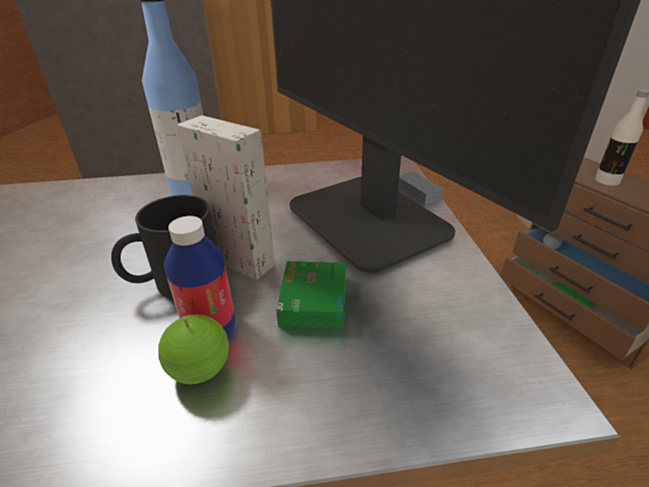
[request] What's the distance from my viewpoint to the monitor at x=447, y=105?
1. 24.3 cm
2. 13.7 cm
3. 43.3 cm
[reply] 3. 43.3 cm
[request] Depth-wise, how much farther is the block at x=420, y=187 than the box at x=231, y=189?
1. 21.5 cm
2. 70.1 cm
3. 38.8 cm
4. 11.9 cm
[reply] 1. 21.5 cm
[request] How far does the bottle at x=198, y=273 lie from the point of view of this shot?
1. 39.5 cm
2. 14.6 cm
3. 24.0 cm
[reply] 1. 39.5 cm
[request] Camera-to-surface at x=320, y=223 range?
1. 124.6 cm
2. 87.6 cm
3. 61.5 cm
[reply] 3. 61.5 cm
